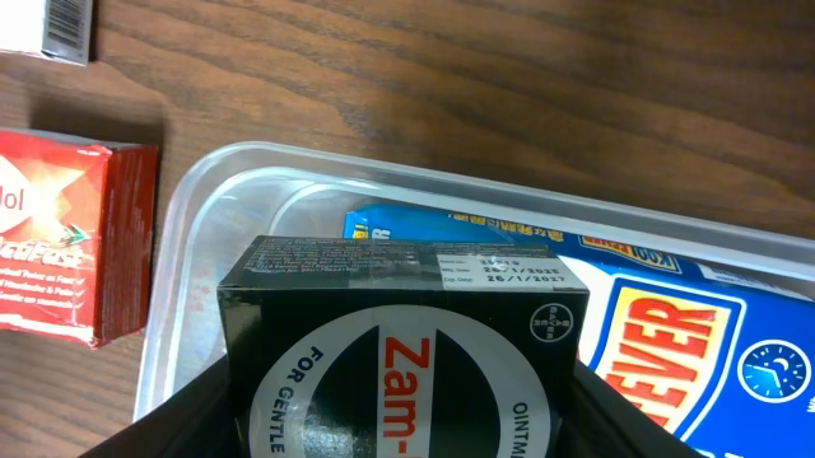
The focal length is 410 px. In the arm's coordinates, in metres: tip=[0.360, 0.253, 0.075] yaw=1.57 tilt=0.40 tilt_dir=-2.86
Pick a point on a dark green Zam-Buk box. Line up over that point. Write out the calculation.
Dark green Zam-Buk box: at (401, 344)
Going straight down, the gripper lands at: (402, 378)
Error right in the image: about 0.003 m
Error up in the image: about 0.016 m
Image right, in the arm's axes = (cos(yaw), sin(yaw)) = (cos(1.57), sin(1.57)) = (0.001, 1.000)
Image up, in the arm's axes = (-sin(yaw), cos(yaw)) = (-1.000, 0.001)
Move = error right * image right + error up * image up = 0.003 * (0.001, 1.000) + 0.016 * (-1.000, 0.001) = (-0.016, 0.003) m
New position = tip + move = (0.360, 0.253) + (-0.016, 0.003) = (0.344, 0.256) m
Distance to move = sqrt((-0.016)^2 + 0.003^2) = 0.016 m
Lined up before moving (within 0.02 m)? 0.016 < 0.02, so yes
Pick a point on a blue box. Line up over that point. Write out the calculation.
Blue box: at (694, 323)
Going straight down, the gripper lands at: (402, 378)
Error right in the image: about 0.090 m
Error up in the image: about 0.002 m
Image right, in the arm's axes = (cos(yaw), sin(yaw)) = (cos(1.57), sin(1.57)) = (0.001, 1.000)
Image up, in the arm's axes = (-sin(yaw), cos(yaw)) = (-1.000, 0.001)
Move = error right * image right + error up * image up = 0.090 * (0.001, 1.000) + 0.002 * (-1.000, 0.001) = (-0.002, 0.090) m
New position = tip + move = (0.360, 0.253) + (-0.002, 0.090) = (0.358, 0.343) m
Distance to move = sqrt((-0.002)^2 + 0.090^2) = 0.090 m
Lined up before moving (within 0.02 m)? 0.090 >= 0.02, so no
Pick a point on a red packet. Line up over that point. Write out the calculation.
Red packet: at (64, 242)
Going straight down, the gripper lands at: (402, 378)
Error right in the image: about -0.141 m
Error up in the image: about 0.026 m
Image right, in the arm's axes = (cos(yaw), sin(yaw)) = (cos(1.57), sin(1.57)) = (0.001, 1.000)
Image up, in the arm's axes = (-sin(yaw), cos(yaw)) = (-1.000, 0.001)
Move = error right * image right + error up * image up = -0.141 * (0.001, 1.000) + 0.026 * (-1.000, 0.001) = (-0.026, -0.141) m
New position = tip + move = (0.360, 0.253) + (-0.026, -0.141) = (0.334, 0.112) m
Distance to move = sqrt((-0.026)^2 + (-0.141)^2) = 0.143 m
Lined up before moving (within 0.02 m)? 0.143 >= 0.02, so no
